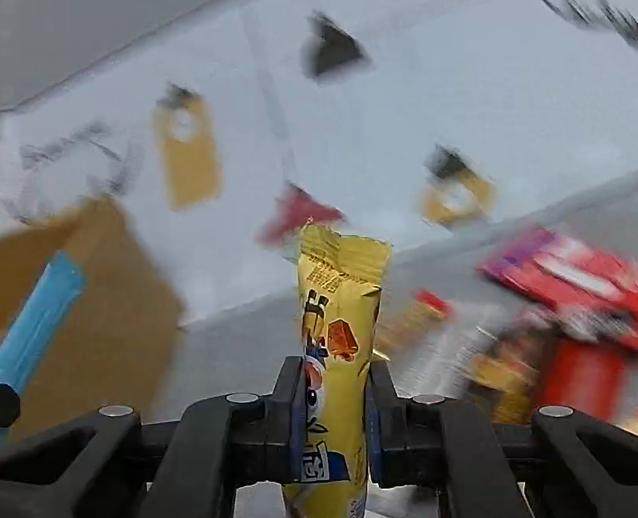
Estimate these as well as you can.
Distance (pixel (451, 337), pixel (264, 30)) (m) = 0.348
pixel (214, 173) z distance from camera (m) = 0.530
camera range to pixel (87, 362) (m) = 0.362
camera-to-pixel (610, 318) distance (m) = 0.280
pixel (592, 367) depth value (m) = 0.267
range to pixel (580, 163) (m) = 0.399
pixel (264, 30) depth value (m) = 0.523
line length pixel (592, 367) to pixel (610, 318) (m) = 0.032
